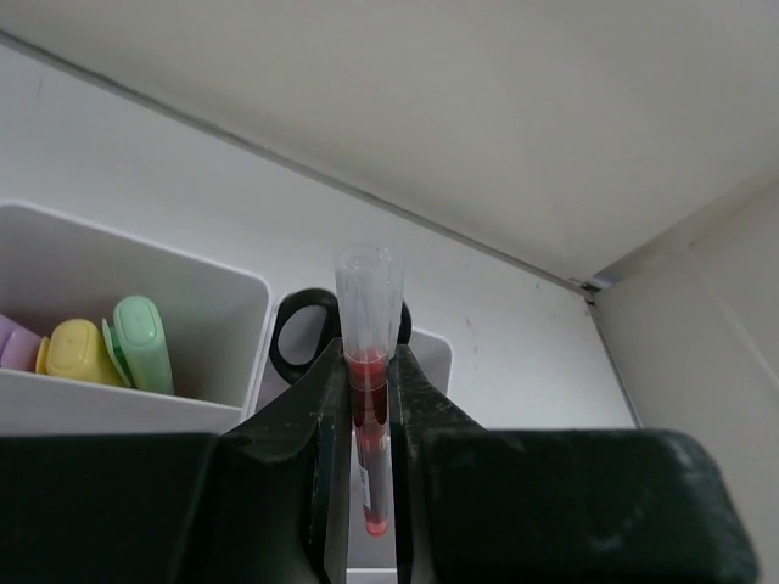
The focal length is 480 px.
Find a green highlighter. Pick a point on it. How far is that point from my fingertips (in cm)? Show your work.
Where the fingertips would meet: pixel (374, 350), depth ~ 14.9 cm
Green highlighter: pixel (136, 346), depth ~ 16.0 cm
Forward = object depth - fingertip depth = 16.0 - 14.9 = 1.1 cm
Right of the fingertips ~ -8.1 cm
Down from the fingertips ~ 0.0 cm
Distance = sqrt(forward**2 + right**2 + down**2) = sqrt(1.1**2 + (-8.1)**2 + 0.0**2) = 8.2 cm
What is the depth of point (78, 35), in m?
0.368
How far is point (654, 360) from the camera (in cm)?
66.6
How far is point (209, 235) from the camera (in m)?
0.356
